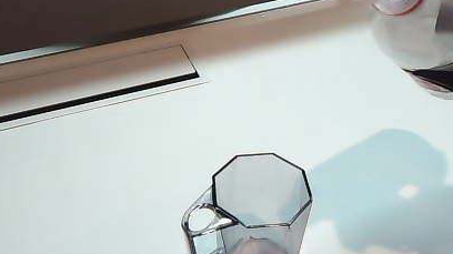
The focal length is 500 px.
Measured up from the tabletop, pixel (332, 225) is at 0cm.
